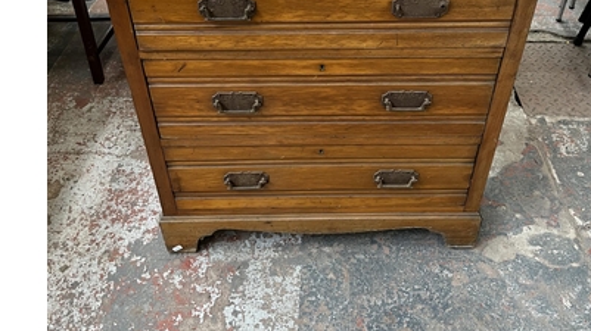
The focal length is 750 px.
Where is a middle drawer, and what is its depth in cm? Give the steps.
Pixel: (322, 100)
Opposite edges: (154, 100), (490, 97)
Size in pixels = √((490 − 154)² + (100 − 97)²) = 336 px
Physical size ≈ 70.8 cm
Distance from the camera = focal length × physical size / size in pixels = 750 × 70.8 / 336 = 158.0 cm
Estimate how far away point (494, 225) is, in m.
1.930
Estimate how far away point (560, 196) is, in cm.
201.1
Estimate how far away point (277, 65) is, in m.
1.519
